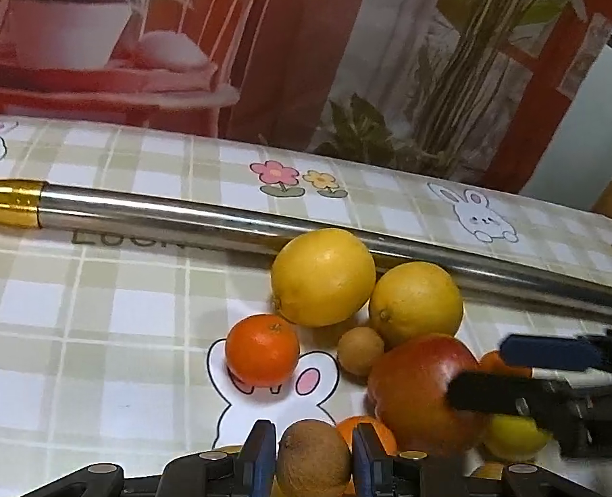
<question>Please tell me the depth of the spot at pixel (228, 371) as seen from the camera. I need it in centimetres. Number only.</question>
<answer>26</answer>
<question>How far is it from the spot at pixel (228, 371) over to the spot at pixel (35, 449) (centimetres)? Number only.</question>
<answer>11</answer>
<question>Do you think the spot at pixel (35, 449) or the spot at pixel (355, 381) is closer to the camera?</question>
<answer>spot at pixel (35, 449)</answer>
